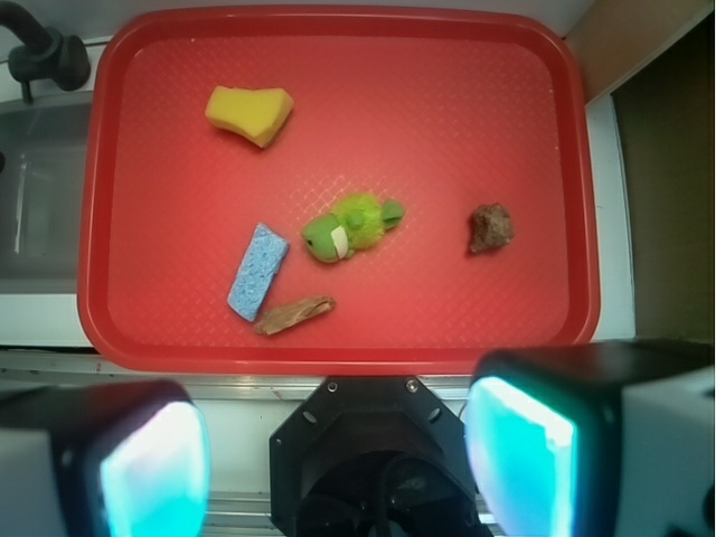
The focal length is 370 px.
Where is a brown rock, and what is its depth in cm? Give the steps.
Position in the image: (490, 228)
Edge pixels: (486, 205), (492, 251)
Size in the image = √((492 - 486)² + (251 - 205)²) = 46 px
Physical size ≈ 3.5 cm
Distance from the camera = focal length × physical size / size in the image = 370 × 3.5 / 46 = 28.2 cm
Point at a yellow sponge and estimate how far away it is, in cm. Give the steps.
Position in the image: (248, 114)
Edge pixels: (213, 90), (283, 124)
Size in the image = √((283 - 213)² + (124 - 90)²) = 78 px
Physical size ≈ 5.8 cm
Distance from the camera = focal length × physical size / size in the image = 370 × 5.8 / 78 = 27.5 cm
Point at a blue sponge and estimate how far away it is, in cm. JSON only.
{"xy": [258, 271], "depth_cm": 26.7}
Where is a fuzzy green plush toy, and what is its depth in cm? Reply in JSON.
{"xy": [348, 228], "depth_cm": 25.7}
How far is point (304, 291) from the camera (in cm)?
28.1
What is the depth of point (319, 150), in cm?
29.2
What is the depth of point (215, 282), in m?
0.28
